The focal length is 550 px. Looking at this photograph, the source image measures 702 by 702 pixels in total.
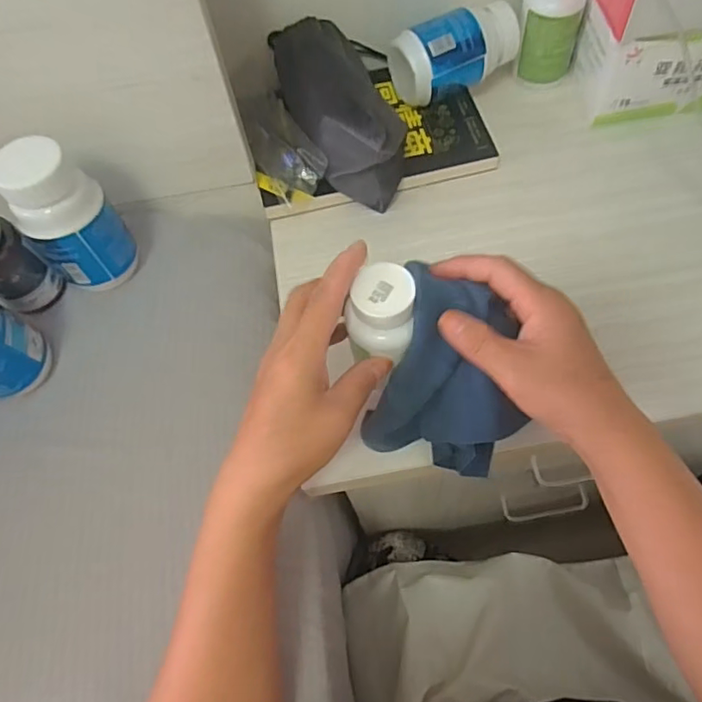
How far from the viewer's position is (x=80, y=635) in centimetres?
36.2

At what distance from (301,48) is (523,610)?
557mm

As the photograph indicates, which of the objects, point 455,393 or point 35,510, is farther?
point 35,510

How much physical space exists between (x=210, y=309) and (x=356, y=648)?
0.35 metres

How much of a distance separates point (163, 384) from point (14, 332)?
0.10 metres

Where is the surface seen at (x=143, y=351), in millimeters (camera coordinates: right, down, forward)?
(-162, 1, 445)

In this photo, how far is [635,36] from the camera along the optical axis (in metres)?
0.43

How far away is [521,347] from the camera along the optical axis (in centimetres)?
30.4

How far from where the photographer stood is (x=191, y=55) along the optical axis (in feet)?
1.30

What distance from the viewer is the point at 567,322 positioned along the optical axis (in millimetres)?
305

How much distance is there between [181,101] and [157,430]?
0.24 meters

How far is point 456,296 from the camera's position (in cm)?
32.6

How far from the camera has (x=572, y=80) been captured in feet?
1.72

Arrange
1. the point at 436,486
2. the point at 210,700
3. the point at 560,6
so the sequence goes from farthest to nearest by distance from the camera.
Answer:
the point at 436,486, the point at 560,6, the point at 210,700

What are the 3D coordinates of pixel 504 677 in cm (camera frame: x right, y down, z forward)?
(14.1, 30.0, 48.2)

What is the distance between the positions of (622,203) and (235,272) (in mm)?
340

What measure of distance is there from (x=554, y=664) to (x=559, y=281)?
0.36 metres

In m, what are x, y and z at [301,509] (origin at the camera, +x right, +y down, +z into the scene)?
(-0.036, 0.117, 0.402)

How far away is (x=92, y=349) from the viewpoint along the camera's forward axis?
447mm

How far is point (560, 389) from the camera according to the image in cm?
29.2

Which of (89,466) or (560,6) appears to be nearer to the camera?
(89,466)

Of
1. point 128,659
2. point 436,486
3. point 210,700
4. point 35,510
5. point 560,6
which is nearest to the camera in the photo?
point 210,700

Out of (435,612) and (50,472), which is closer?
(50,472)
